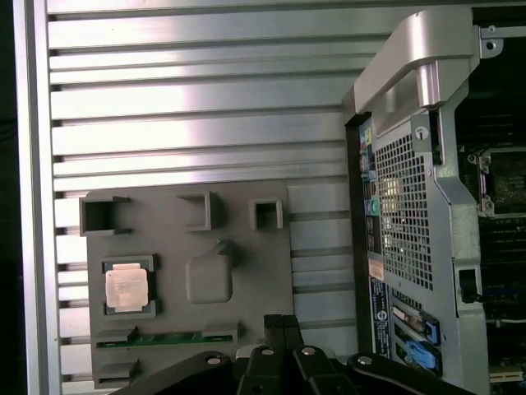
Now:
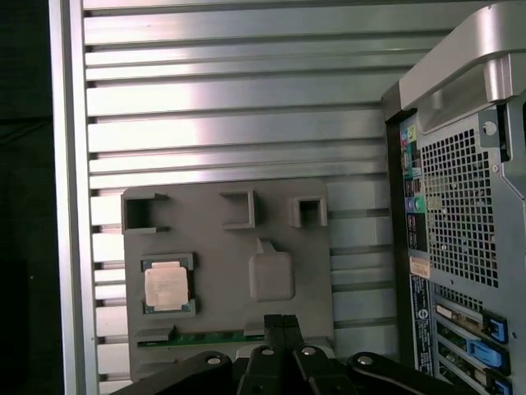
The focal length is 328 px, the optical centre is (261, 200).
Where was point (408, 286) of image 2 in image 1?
[367, 288]
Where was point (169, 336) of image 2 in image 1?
[129, 337]
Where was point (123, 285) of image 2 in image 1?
[86, 287]
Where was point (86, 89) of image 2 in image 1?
[51, 92]
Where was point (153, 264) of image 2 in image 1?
[114, 266]
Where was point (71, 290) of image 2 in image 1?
[34, 292]
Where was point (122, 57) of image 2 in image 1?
[86, 61]
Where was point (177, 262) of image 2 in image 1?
[138, 264]
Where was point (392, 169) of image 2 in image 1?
[351, 172]
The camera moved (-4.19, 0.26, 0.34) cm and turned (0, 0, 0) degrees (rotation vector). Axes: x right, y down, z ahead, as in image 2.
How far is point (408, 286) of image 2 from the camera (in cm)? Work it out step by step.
Match in image 1: (367, 288)
Lens distortion: small
With the camera's turn undone = (367, 288) rotated by (0, 0, 0) degrees = (367, 288)
Parallax in x = 367 - 408 = -41 px
Pixels from centre = 367 - 261 = 106 px
Depth = (focal length * move right - pixels from centre * move ahead) / parallax = (328 * (-4.19) - 106 * 0.34) / (-41) = (-1374.32 - 36.04) / (-41) = -1410.36 / (-41) = 34.4 cm
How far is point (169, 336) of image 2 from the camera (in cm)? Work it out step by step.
Match in image 1: (129, 337)
Lens distortion: small
With the camera's turn undone = (129, 337) rotated by (0, 0, 0) degrees = (129, 337)
Parallax in x = 129 - 169 = -40 px
Pixels from centre = 129 - 261 = -132 px
Depth = (focal length * move right - pixels from centre * move ahead) / parallax = (328 * (-4.19) - (-132) * 0.34) / (-40) = (-1374.32 - (-44.88)) / (-40) = -1329.44 / (-40) = 33.2 cm
